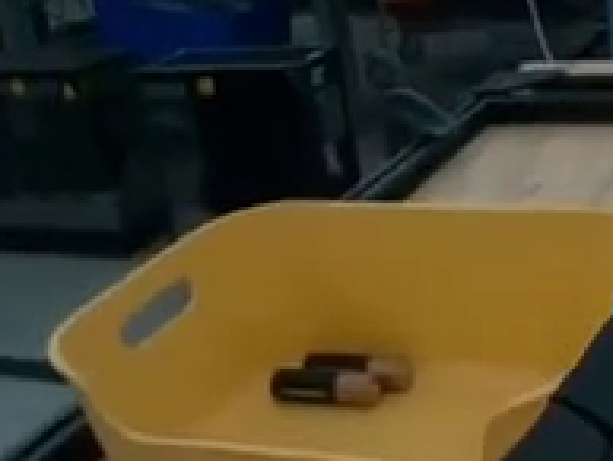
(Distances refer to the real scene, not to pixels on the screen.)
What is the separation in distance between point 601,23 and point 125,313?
297.9cm

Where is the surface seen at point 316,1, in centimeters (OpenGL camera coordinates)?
(3.5, 76.9, -353.5)

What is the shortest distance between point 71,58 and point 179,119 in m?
0.32

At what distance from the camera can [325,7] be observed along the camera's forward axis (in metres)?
3.50

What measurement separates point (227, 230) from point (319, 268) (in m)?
0.04

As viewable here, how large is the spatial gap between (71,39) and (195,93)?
4.203ft

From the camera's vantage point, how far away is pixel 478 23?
3.33 m

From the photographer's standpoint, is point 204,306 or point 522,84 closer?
point 204,306

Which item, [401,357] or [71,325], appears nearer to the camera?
[71,325]

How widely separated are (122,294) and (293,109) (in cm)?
220.5

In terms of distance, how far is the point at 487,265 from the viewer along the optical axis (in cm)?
44.0

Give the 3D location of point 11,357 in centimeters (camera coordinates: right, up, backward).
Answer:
(-60.1, -26.3, -247.5)

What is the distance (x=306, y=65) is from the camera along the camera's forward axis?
2584 mm

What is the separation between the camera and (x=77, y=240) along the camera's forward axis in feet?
9.96

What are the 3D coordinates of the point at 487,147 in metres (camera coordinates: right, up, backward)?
(0.132, 0.060, -0.754)

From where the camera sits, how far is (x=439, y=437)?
42.5 centimetres

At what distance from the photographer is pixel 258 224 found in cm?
48.1

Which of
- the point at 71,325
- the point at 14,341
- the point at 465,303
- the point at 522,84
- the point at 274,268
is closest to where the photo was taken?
the point at 71,325

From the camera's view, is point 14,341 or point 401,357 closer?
point 401,357

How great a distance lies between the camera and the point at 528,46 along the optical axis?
3.33m

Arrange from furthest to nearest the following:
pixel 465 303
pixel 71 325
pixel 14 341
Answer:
1. pixel 14 341
2. pixel 465 303
3. pixel 71 325

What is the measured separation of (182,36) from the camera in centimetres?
357.6
